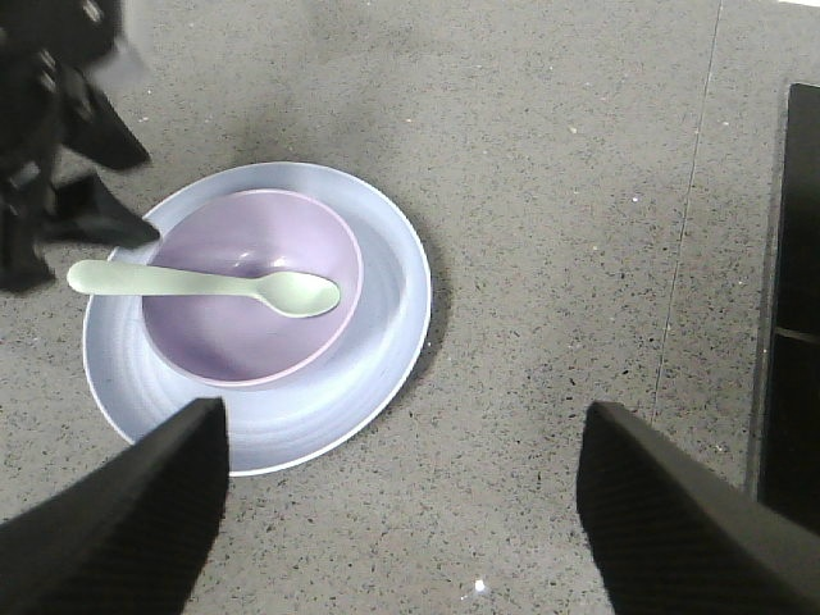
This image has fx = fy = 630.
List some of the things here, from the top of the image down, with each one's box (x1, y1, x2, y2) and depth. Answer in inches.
1. light blue plate: [83, 163, 432, 475], 15.0 in
2. purple bowl: [142, 190, 363, 388], 15.8 in
3. light green spoon: [67, 260, 341, 318], 16.0 in

